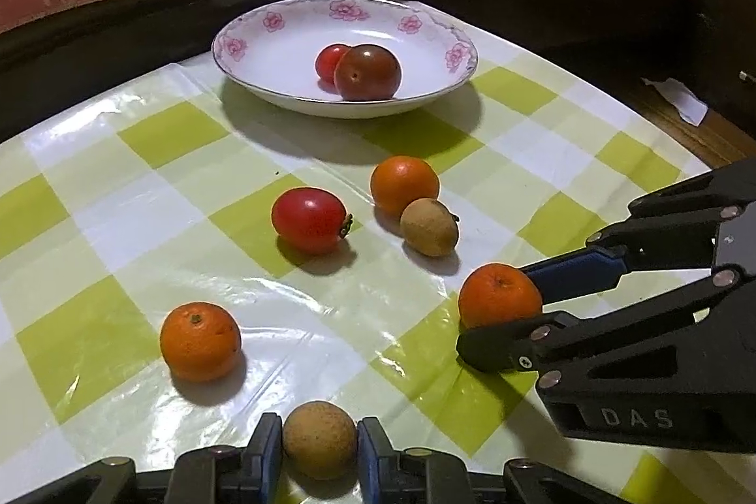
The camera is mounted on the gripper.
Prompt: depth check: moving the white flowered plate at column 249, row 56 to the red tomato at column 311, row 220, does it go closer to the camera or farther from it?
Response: closer

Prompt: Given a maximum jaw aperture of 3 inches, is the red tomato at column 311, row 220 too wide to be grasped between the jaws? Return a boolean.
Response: false

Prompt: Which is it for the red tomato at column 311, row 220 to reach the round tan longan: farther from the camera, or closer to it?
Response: closer

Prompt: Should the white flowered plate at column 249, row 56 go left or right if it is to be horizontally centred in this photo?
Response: right

